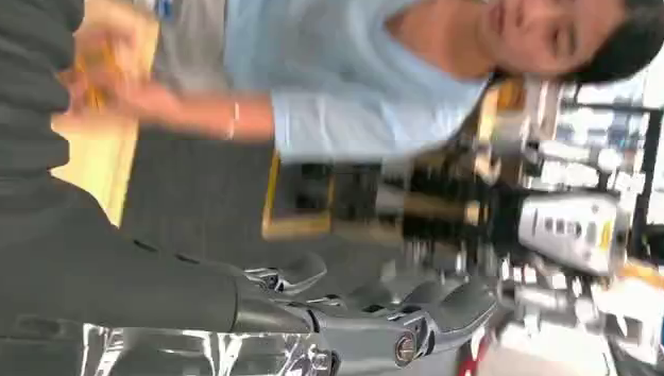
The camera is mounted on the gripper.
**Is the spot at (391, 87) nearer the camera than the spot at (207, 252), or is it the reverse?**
spot at (391, 87)

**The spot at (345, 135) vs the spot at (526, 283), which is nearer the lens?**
spot at (345, 135)

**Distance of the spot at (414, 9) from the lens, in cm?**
74.7

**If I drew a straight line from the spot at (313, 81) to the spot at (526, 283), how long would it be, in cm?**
142.9

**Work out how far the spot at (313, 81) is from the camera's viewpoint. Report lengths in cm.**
82.0

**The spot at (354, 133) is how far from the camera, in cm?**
73.4

